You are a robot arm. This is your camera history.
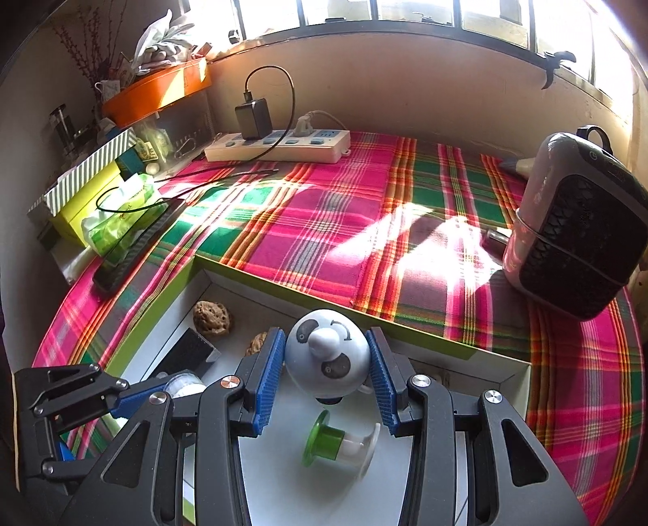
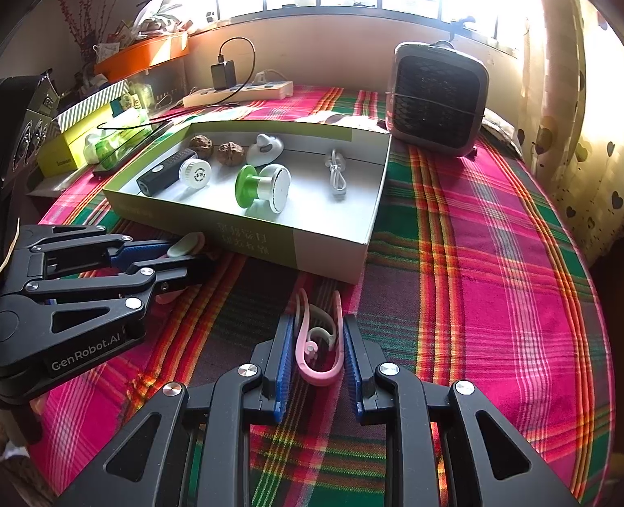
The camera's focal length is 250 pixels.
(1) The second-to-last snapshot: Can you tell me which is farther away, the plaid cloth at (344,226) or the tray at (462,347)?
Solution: The plaid cloth is more distant.
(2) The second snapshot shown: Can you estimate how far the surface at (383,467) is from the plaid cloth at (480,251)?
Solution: It's about 6.3 inches.
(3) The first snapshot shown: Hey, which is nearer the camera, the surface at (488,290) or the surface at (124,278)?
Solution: The closer one is the surface at (488,290).
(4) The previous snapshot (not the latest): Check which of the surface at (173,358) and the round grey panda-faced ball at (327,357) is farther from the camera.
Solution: The surface at (173,358) is more distant.
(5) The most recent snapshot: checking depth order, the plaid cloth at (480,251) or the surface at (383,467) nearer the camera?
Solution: The surface at (383,467), I think.
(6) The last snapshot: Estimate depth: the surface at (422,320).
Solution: Somewhere near 5.1 inches.
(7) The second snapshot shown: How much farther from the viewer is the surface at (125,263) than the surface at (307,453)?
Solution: Close to 1.2 inches.
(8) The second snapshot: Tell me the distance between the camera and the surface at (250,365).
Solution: About 3.2 inches from the camera.
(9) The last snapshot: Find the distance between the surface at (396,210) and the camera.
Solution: Its depth is about 7.5 inches.
